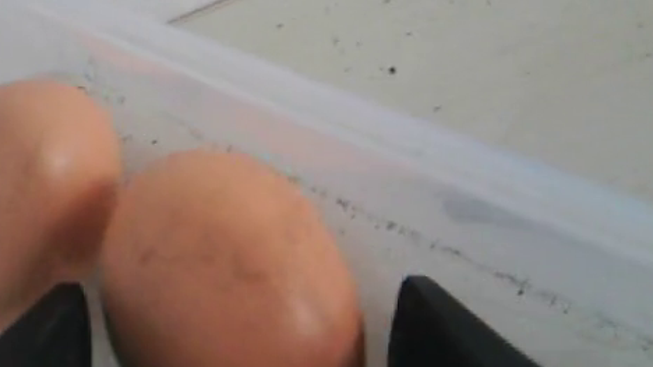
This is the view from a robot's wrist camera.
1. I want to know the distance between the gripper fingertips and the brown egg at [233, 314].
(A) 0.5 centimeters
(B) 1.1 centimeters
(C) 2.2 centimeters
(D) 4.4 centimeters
(C)
